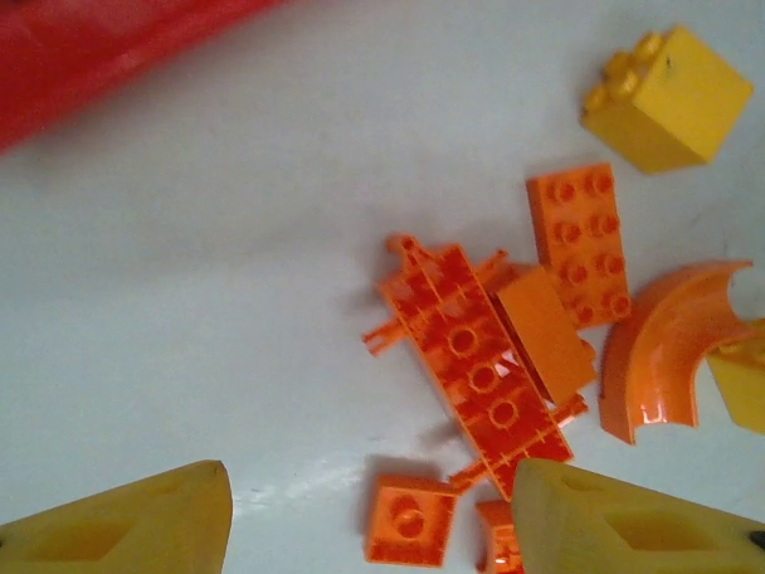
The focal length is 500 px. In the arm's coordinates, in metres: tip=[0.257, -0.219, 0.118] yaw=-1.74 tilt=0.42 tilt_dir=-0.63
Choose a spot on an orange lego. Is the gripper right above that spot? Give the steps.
Orange lego: at (682, 317)
Where the gripper would land: (320, 372)
Offset right in the picture ≈ 0.148 m
Offset up in the picture ≈ 0.017 m
Picture right, in the arm's axes = (cos(yaw), sin(yaw)) = (cos(-1.74), sin(-1.74)) = (-0.168, -0.986)
Picture up, in the arm's axes = (-sin(yaw), cos(yaw)) = (0.986, -0.168)
Move = offset right · picture right + offset up · picture up = 0.148 · (-0.168, -0.986) + 0.017 · (0.986, -0.168) = (-0.008, -0.149) m
New position = tip + move = (0.257, -0.219) + (-0.008, -0.149) = (0.249, -0.368) m
Distance to move = √((-0.008)² + (-0.149)²) = 0.149 m
Lined up (within 0.02 m)? 0.149 ≥ 0.02, so no
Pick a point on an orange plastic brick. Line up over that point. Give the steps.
Orange plastic brick: at (573, 207)
Where the gripper would land: (320, 372)
Offset right in the picture ≈ 0.099 m
Offset up in the picture ≈ 0.063 m
Picture right, in the arm's axes = (cos(yaw), sin(yaw)) = (cos(-1.74), sin(-1.74)) = (-0.168, -0.986)
Picture up, in the arm's axes = (-sin(yaw), cos(yaw)) = (0.986, -0.168)
Move = offset right · picture right + offset up · picture up = 0.099 · (-0.168, -0.986) + 0.063 · (0.986, -0.168) = (0.045, -0.108) m
New position = tip + move = (0.257, -0.219) + (0.045, -0.108) = (0.302, -0.327) m
Distance to move = √(0.045² + (-0.108)²) = 0.117 m
Lined up to begin with (within 0.02 m)? 0.117 ≥ 0.02, so no
